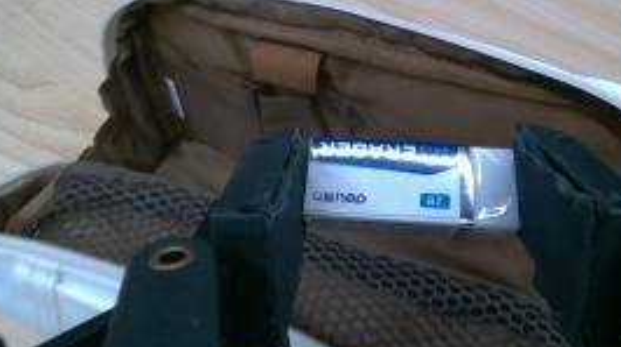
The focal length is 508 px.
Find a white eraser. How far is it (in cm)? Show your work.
Location: (397, 183)
Endpoints: (410, 224), (415, 143)
Apparent span = sqrt((415 - 410)^2 + (224 - 143)^2) = 81 px
Actual span: about 1.6 cm
Depth = focal length * actual span / apparent span = 508 * 1.6 / 81 = 10.0 cm
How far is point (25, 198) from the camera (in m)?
0.179
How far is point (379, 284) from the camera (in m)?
0.155
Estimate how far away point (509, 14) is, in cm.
30.8
